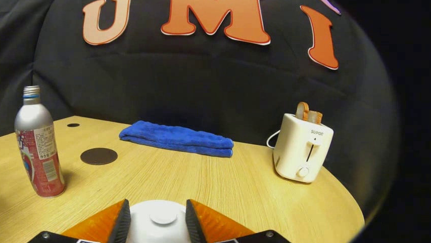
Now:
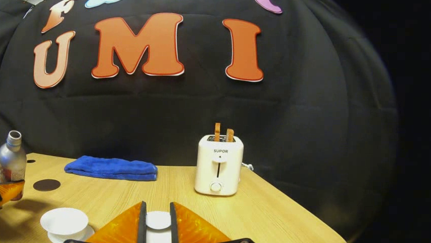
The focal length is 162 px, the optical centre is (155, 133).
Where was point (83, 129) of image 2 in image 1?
[144, 92]
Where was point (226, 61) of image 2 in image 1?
[308, 43]
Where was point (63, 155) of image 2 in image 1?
[114, 120]
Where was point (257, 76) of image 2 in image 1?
[334, 64]
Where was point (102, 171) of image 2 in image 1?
[169, 141]
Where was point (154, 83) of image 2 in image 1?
[235, 48]
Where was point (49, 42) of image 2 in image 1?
[103, 0]
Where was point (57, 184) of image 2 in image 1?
[113, 154]
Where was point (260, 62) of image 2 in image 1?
[335, 52]
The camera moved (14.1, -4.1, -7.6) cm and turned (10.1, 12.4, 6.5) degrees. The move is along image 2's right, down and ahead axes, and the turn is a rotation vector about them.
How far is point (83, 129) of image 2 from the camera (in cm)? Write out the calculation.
Same point in image 1: (144, 92)
Lens distortion: too large to triangulate
Depth ≈ 70.1 cm
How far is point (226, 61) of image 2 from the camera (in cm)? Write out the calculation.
Same point in image 1: (308, 43)
Lens distortion: too large to triangulate
Depth ≈ 50.4 cm
